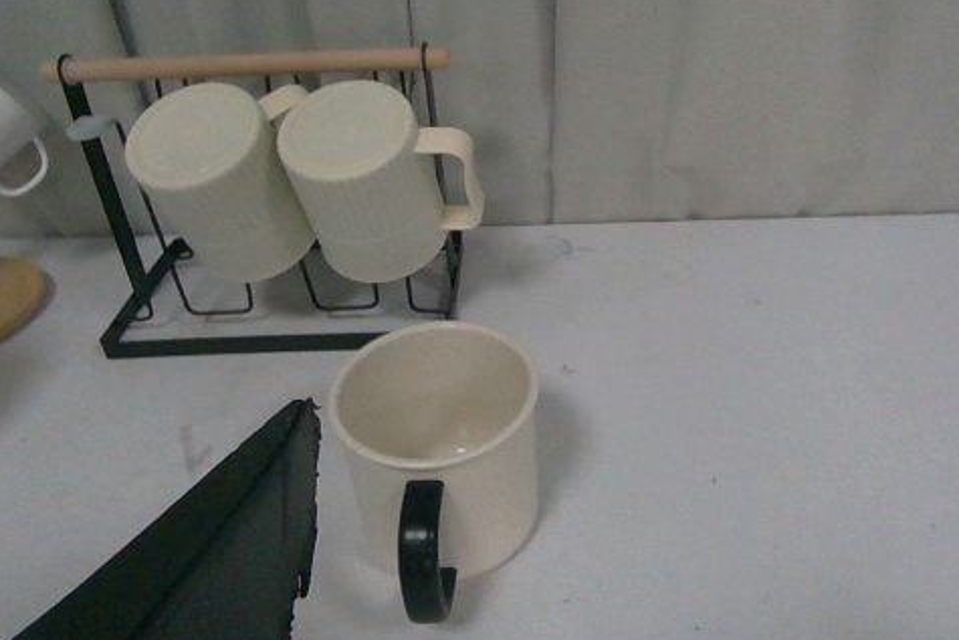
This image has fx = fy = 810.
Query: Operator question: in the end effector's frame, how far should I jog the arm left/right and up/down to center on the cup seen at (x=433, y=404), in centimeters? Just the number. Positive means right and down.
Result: (-6.9, 22.4)
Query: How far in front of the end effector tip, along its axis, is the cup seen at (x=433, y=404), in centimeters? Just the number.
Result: 24.2
